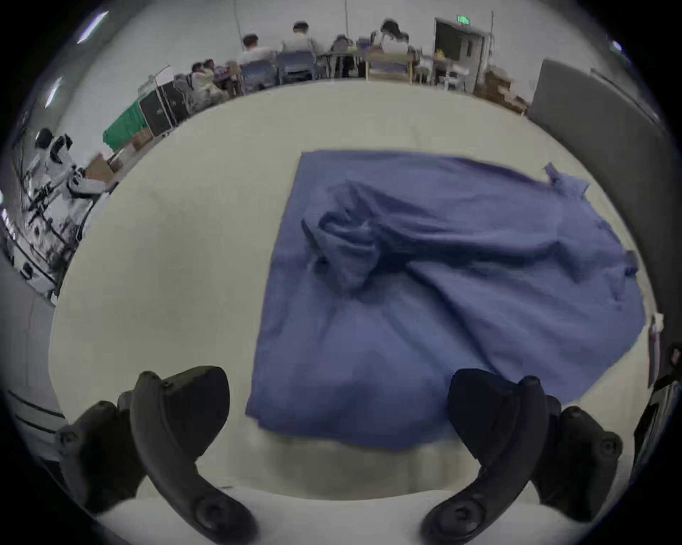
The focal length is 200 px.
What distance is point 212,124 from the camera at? 460 mm
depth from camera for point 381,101 389 mm
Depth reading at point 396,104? 375 mm
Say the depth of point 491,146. 264 mm
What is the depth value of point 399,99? 410 mm
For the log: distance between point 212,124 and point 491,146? 785 mm
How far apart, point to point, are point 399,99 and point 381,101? 77 mm
